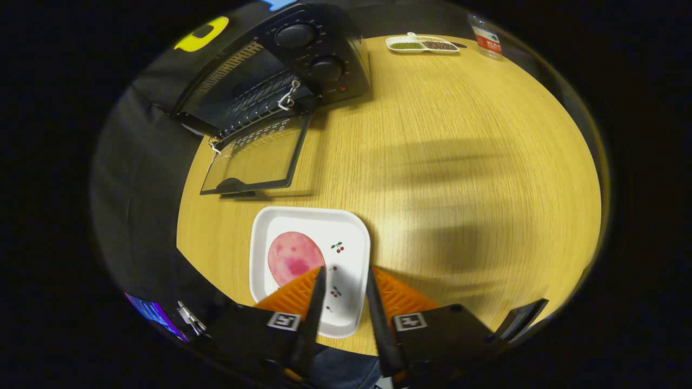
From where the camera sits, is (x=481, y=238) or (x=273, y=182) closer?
(x=481, y=238)

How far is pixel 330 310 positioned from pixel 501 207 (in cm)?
20.5

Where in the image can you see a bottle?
[485, 36]

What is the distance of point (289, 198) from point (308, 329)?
0.591 feet

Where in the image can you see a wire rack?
(259, 105)

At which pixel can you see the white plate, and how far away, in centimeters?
(270, 226), 20.4 centimeters

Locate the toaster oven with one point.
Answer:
[281, 69]

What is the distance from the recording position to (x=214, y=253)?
0.267 meters

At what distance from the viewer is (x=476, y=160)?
135 mm

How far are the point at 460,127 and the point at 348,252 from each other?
0.614 feet

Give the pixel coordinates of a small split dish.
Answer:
[423, 44]

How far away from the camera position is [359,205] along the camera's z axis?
0.177m

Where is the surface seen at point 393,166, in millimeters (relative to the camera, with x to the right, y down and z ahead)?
(42, -40, 169)

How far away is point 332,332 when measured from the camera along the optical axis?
13.5 centimetres

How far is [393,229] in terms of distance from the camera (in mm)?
159

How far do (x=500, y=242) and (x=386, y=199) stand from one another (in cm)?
12.3

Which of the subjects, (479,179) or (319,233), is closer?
(479,179)

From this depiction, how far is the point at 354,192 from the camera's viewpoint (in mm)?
181

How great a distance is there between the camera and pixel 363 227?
153 mm

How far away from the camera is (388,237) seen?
0.159m

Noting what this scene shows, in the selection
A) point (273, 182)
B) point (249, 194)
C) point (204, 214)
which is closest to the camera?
point (273, 182)

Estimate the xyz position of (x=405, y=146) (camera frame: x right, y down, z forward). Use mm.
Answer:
(56, -65, 168)
